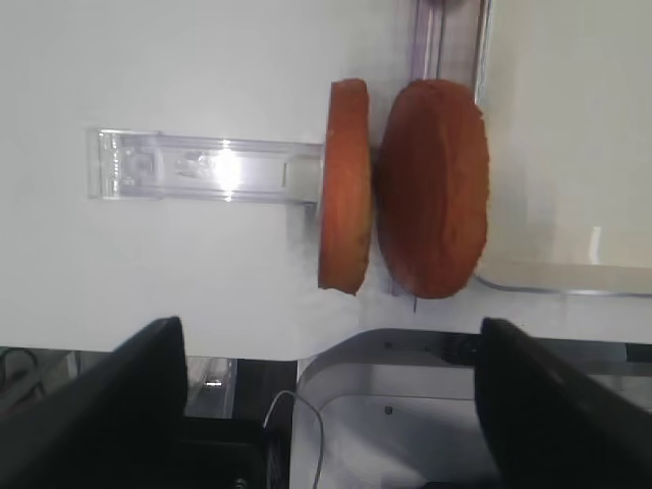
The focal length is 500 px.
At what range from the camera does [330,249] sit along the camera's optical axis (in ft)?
0.60

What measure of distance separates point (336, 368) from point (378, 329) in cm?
28.6

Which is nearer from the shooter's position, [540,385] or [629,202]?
[540,385]

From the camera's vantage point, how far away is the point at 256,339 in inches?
11.58

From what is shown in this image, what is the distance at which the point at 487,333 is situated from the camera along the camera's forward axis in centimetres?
11.0

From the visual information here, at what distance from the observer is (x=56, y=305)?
28.9 cm

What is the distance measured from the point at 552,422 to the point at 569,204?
22.1 centimetres

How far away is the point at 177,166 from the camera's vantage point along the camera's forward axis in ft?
0.90

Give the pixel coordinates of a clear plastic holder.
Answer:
[205,176]

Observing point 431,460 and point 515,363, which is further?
point 431,460

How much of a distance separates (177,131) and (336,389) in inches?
14.97

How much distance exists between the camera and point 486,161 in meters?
0.18

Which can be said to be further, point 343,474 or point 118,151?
point 343,474

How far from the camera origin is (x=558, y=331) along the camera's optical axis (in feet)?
0.96

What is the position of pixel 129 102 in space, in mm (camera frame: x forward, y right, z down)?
(269, -106, -64)

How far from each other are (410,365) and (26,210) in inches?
16.34

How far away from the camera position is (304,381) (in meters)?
0.58

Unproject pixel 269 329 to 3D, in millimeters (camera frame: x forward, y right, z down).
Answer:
(293, -34, 63)
